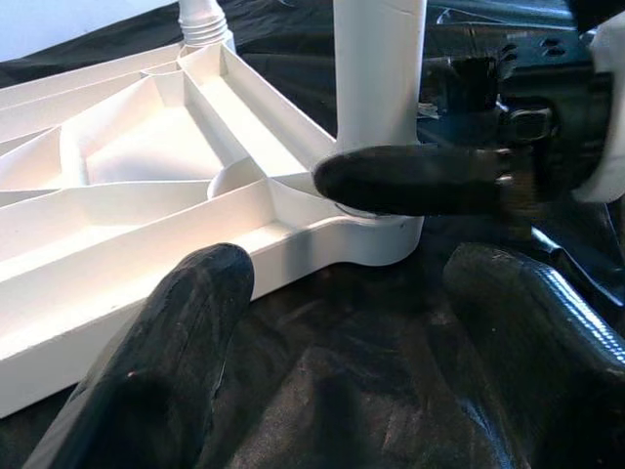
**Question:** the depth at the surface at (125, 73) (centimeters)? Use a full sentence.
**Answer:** The distance between the lens and the surface at (125, 73) is 35.1 cm.

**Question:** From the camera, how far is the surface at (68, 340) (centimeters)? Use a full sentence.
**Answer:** The surface at (68, 340) appears at a camera distance of 15.2 cm.

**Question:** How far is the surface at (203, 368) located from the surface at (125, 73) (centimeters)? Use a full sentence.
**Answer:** The vector from the surface at (203, 368) to the surface at (125, 73) has a length of 35.8 cm.

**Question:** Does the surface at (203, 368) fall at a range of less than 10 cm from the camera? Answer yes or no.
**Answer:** Yes

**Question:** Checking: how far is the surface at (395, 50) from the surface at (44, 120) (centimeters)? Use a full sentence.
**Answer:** The vector from the surface at (395, 50) to the surface at (44, 120) has a length of 29.7 cm.

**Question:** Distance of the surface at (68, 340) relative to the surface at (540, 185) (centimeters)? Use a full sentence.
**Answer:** In the real scene, the surface at (540, 185) and the surface at (68, 340) are separated by 18.7 cm, point to point.

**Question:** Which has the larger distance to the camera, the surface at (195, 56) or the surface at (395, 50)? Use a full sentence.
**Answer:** Of the surface at (195, 56) and the surface at (395, 50), the one farther from the camera is the surface at (195, 56).

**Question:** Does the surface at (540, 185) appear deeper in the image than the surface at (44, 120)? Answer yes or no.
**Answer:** No

